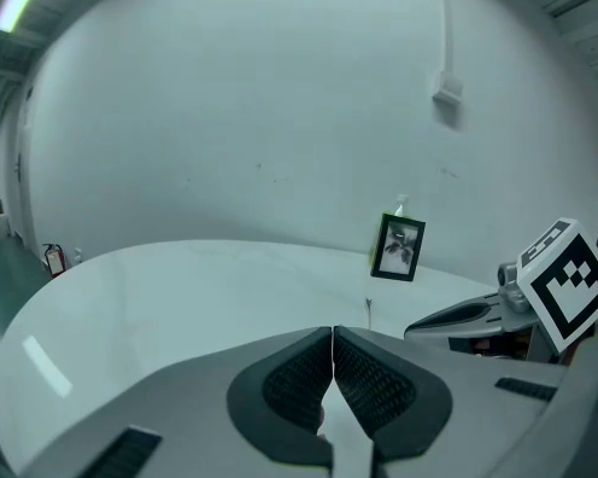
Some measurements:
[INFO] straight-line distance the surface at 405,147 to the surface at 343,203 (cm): 26.4
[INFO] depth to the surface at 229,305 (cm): 27.3
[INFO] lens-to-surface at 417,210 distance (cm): 50.6
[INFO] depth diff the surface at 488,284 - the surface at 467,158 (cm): 10.4
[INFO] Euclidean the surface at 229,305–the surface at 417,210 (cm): 57.3
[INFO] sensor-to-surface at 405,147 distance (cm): 46.0
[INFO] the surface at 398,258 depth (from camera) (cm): 40.6
